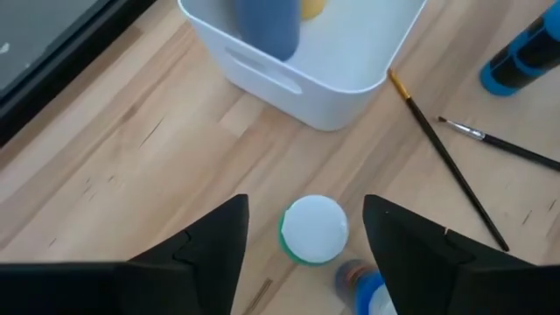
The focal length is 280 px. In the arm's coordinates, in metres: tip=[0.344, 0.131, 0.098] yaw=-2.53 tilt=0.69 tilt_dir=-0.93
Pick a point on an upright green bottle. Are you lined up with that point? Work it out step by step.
Upright green bottle: at (314, 229)
Where the gripper would land, going straight down: (307, 212)
Gap right in the image ≈ 0.003 m
Gap up in the image ≈ -0.007 m
Image right, in the arm's axes = (cos(yaw), sin(yaw)) = (cos(-2.53), sin(-2.53)) = (-0.819, -0.574)
Image up, in the arm's axes = (-sin(yaw), cos(yaw)) = (0.574, -0.819)
Move = gap right * image right + gap up * image up = 0.003 * (-0.819, -0.574) + (-0.007) * (0.574, -0.819) = (-0.006, 0.004) m
Target = tip + move = (0.344, 0.131) + (-0.006, 0.004) = (0.338, 0.135) m
Length of the move = sqrt((-0.006)^2 + 0.004^2) = 0.007 m
Lined up (within 0.02 m)? 0.007 < 0.02, so yes
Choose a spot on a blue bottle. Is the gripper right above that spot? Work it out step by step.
Blue bottle: at (372, 290)
Where the gripper would land, going straight down: (307, 212)
Gap right in the image ≈ 0.031 m
Gap up in the image ≈ -0.033 m
Image right, in the arm's axes = (cos(yaw), sin(yaw)) = (cos(-2.53), sin(-2.53)) = (-0.819, -0.574)
Image up, in the arm's axes = (-sin(yaw), cos(yaw)) = (0.574, -0.819)
Move = gap right * image right + gap up * image up = 0.031 * (-0.819, -0.574) + (-0.033) * (0.574, -0.819) = (-0.044, 0.009) m
Target = tip + move = (0.344, 0.131) + (-0.044, 0.009) = (0.300, 0.140) m
Length of the move = sqrt((-0.044)^2 + 0.009^2) = 0.045 m
Lined up (within 0.02 m)? 0.045 >= 0.02, so no
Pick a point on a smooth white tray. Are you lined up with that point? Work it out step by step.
Smooth white tray: at (340, 60)
Where the gripper would land, going straight down: (307, 212)
Gap right in the image ≈ 0.037 m
Gap up in the image ≈ 0.142 m
Image right, in the arm's axes = (cos(yaw), sin(yaw)) = (cos(-2.53), sin(-2.53)) = (-0.819, -0.574)
Image up, in the arm's axes = (-sin(yaw), cos(yaw)) = (0.574, -0.819)
Move = gap right * image right + gap up * image up = 0.037 * (-0.819, -0.574) + 0.142 * (0.574, -0.819) = (0.051, -0.138) m
Target = tip + move = (0.344, 0.131) + (0.051, -0.138) = (0.395, -0.007) m
Length of the move = sqrt(0.051^2 + (-0.138)^2) = 0.147 m
Lined up (within 0.02 m)? 0.147 >= 0.02, so no
